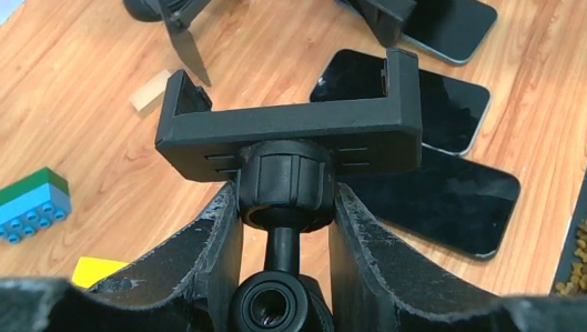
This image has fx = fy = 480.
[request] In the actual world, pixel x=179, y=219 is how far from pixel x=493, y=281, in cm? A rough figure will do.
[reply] About 25 cm
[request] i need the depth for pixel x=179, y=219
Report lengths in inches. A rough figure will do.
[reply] About 16 in
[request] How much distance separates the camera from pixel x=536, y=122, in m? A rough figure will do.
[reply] About 0.38 m
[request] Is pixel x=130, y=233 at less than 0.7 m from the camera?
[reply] Yes
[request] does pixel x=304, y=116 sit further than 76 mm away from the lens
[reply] Yes
